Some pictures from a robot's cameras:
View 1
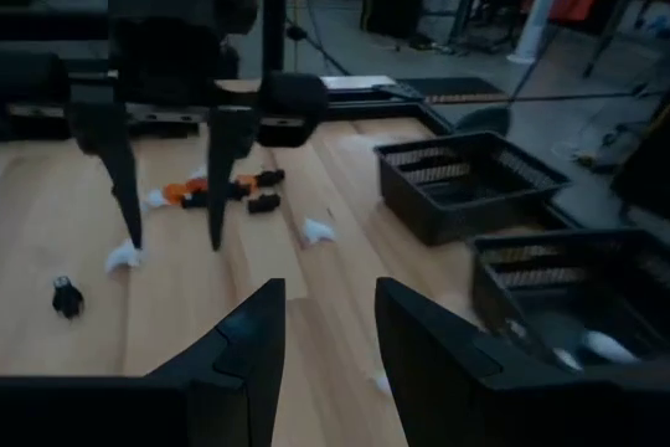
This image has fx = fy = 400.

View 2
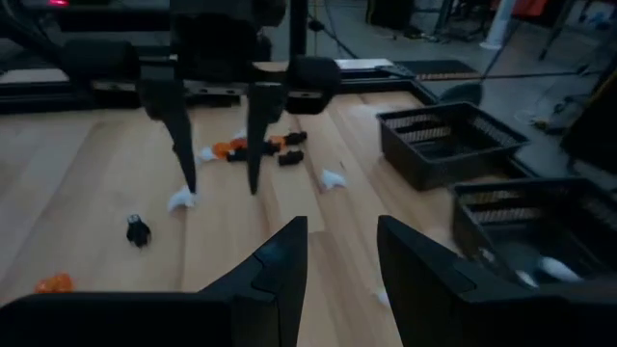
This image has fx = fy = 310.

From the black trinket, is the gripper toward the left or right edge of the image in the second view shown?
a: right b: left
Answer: a
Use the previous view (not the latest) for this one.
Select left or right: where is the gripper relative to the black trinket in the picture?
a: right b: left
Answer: a
